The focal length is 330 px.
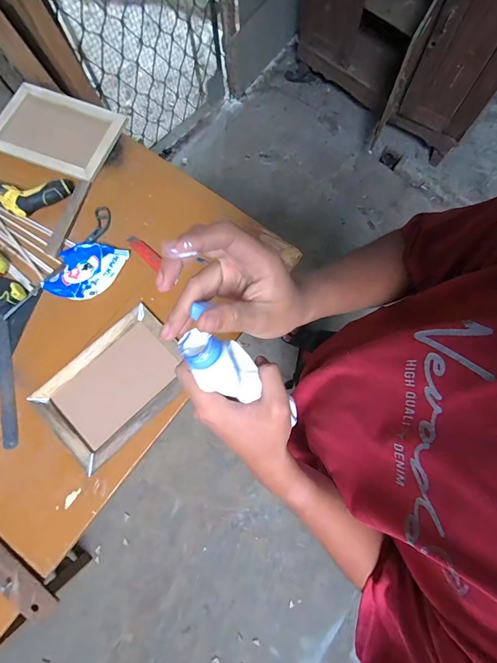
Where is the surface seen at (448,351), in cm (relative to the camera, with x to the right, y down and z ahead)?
(17.9, 1.8, 28.7)

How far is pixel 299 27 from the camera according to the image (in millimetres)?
1642

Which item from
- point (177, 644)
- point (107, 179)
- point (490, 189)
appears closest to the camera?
point (107, 179)

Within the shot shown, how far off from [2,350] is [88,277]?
0.784 feet

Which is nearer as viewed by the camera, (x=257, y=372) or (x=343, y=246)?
(x=257, y=372)

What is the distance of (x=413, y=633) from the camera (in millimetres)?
291

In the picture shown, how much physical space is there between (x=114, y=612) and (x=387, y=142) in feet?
8.176

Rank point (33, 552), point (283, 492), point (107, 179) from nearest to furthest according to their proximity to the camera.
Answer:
point (283, 492)
point (33, 552)
point (107, 179)

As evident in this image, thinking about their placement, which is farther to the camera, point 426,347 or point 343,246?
point 343,246

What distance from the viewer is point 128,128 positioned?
1546 mm

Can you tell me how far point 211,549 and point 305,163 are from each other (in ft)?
6.100

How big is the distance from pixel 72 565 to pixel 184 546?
40.0 centimetres

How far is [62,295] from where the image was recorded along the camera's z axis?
0.742 m

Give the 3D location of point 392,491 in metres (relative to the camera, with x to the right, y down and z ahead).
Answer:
(0.136, 0.150, 0.308)

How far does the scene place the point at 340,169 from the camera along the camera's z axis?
5.605 feet

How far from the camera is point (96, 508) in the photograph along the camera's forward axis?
66.8 centimetres

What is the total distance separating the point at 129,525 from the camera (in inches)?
54.12

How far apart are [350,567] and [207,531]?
118.8 cm

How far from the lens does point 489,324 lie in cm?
25.5

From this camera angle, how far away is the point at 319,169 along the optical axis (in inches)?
67.76

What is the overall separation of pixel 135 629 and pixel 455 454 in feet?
5.272

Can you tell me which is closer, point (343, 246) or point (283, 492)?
point (283, 492)

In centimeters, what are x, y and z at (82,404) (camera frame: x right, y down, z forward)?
(-33.5, 14.8, 69.6)
